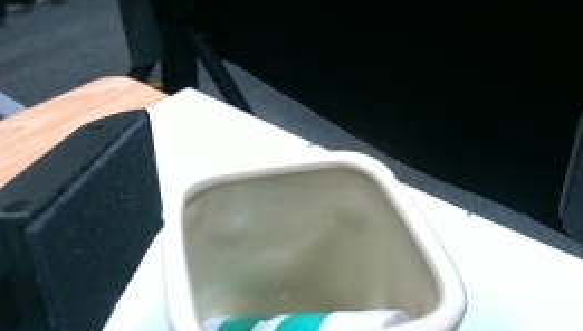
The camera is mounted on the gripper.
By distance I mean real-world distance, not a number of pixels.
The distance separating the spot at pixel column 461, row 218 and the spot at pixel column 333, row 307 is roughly 13.8 cm.
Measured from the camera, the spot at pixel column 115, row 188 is 7.5 cm away.
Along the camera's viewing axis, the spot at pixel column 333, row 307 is 21.9 cm out.
